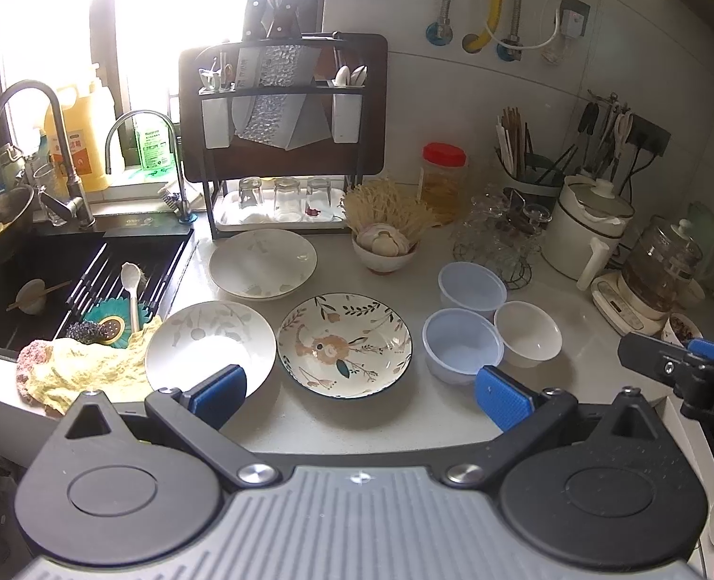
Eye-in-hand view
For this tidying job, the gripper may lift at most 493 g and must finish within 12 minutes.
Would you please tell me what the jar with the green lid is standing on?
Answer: The counter, but its lid is red.
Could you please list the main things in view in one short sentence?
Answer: There are plates, bowls, a sink with faucets, a knife and cutlery rack, a cloth, a red-lidded jar, a white lidded pot and a glass kettle.
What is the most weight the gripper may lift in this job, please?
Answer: 493 g
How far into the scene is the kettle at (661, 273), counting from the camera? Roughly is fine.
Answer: 0.50 meters.
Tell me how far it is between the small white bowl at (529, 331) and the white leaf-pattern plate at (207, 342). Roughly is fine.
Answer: 0.50 meters.
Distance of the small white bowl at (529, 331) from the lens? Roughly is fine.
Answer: 0.54 meters.
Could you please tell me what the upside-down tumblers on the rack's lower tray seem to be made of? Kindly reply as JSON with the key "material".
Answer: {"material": "glass"}
